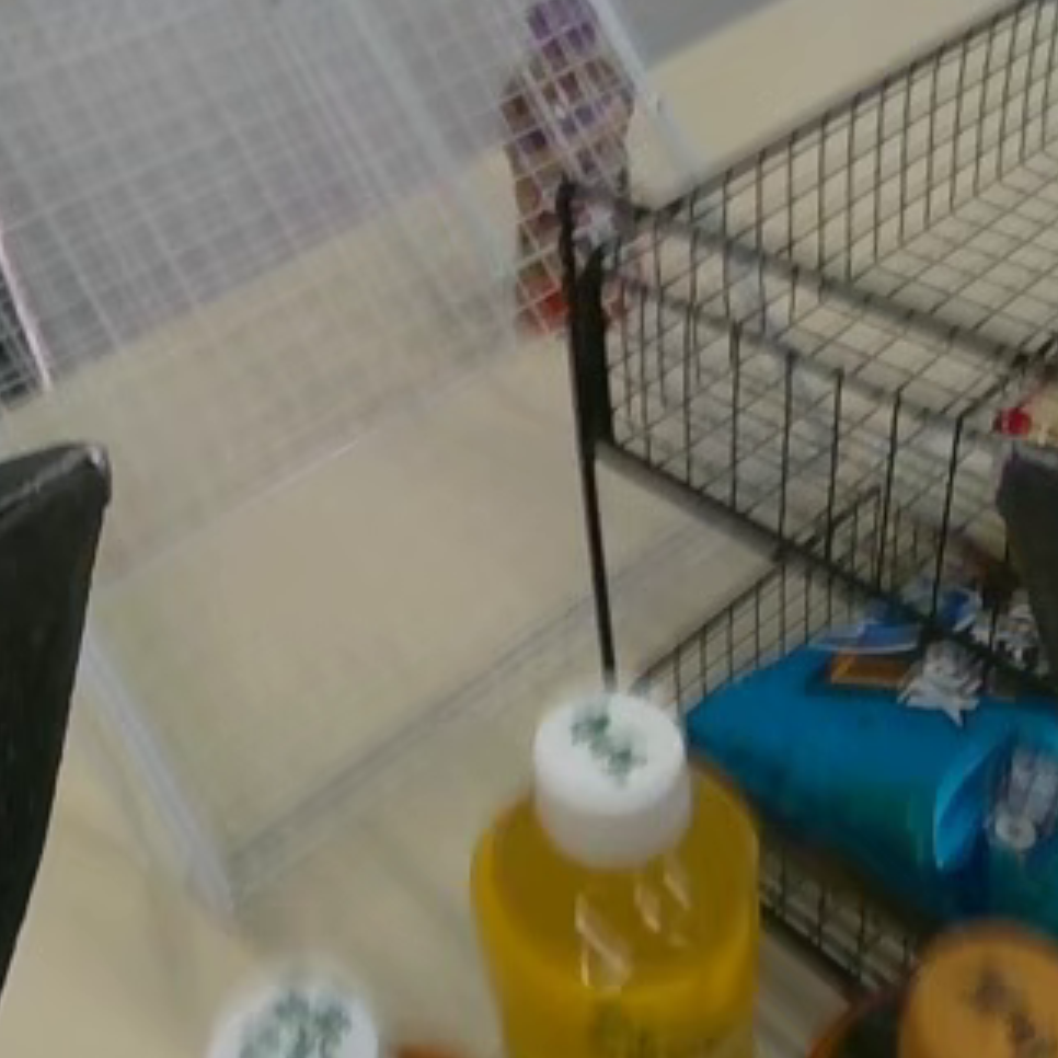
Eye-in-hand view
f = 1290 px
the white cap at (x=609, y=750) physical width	2.8 centimeters.
